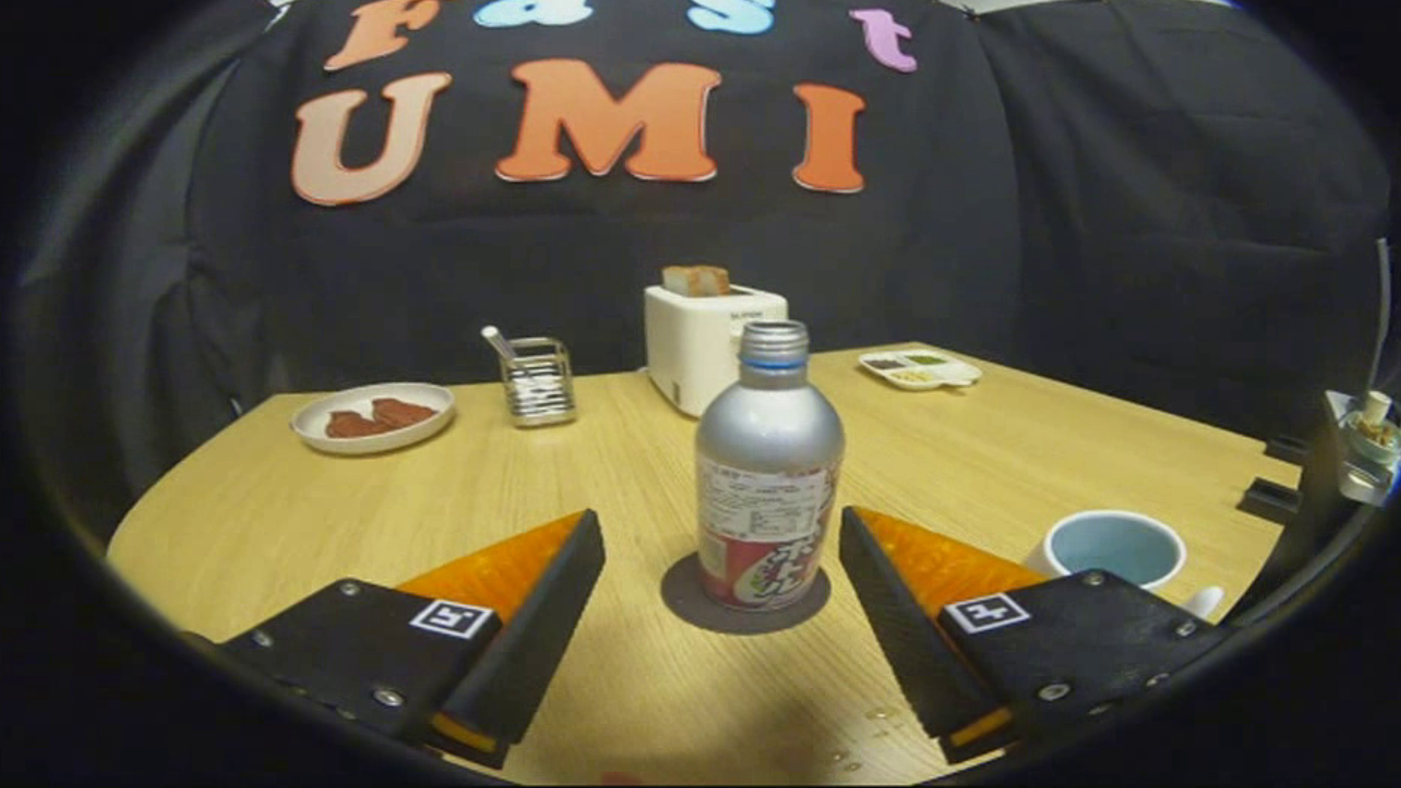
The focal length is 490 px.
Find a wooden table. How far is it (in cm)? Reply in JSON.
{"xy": [636, 464], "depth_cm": 41.6}
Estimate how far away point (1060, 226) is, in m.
0.74
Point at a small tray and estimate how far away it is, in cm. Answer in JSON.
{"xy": [921, 370], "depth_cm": 62.3}
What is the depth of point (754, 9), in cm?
60.7
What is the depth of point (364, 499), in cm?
32.7
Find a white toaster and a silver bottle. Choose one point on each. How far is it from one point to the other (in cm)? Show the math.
White toaster: at (701, 344), depth: about 48.5 cm
Silver bottle: at (769, 470), depth: about 19.0 cm
Gap in the image plane: about 6.8 cm
Depth gap = 48.5 - 19.0 = 29.5 cm
Distance = sqrt(gap in the image plane^2 + depth gap^2) = sqrt(6.8^2 + 29.5^2) = 30.3 cm
